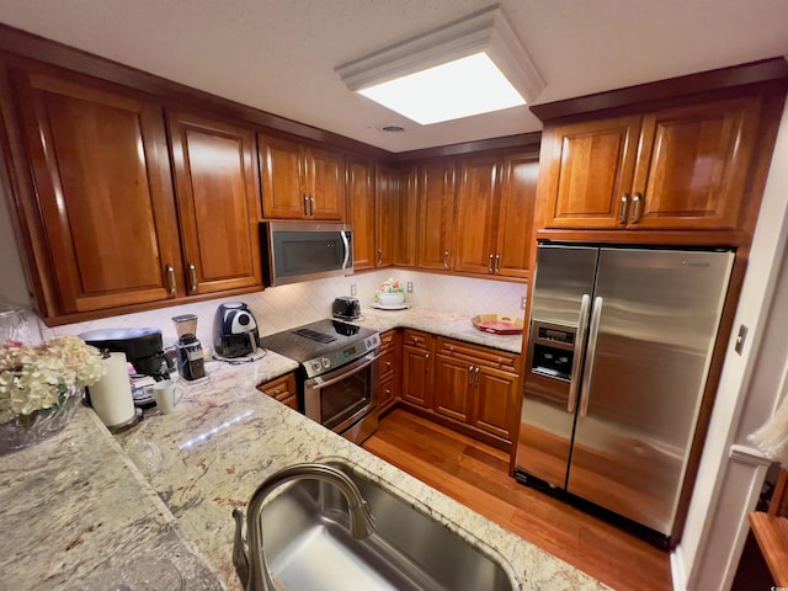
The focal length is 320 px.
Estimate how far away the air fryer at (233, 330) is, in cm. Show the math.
Endpoints: (236, 301), (236, 358)
True span ≈ 35.1 cm
Span in the image = 358 - 301 = 57 px
Depth = focal length × true span / span in the image = 320 × 35.1 / 57 = 197.1 cm
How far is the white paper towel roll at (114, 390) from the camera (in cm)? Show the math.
Endpoints: (109, 353), (122, 426)
True span ≈ 27.7 cm
Span in the image = √((122 - 109)² + (426 - 353)²) = 74 px
Depth = focal length × true span / span in the image = 320 × 27.7 / 74 = 119.8 cm
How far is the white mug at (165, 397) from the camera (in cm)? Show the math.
Endpoints: (167, 379), (167, 414)
True span ≈ 15.0 cm
Span in the image = 414 - 379 = 35 px
Depth = focal length × true span / span in the image = 320 × 15.0 / 35 = 137.1 cm
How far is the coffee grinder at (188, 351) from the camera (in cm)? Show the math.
Endpoints: (185, 314), (193, 380)
True span ≈ 34.8 cm
Span in the image = √((193 - 185)² + (380 - 314)²) = 66 px
Depth = focal length × true span / span in the image = 320 × 34.8 / 66 = 168.7 cm
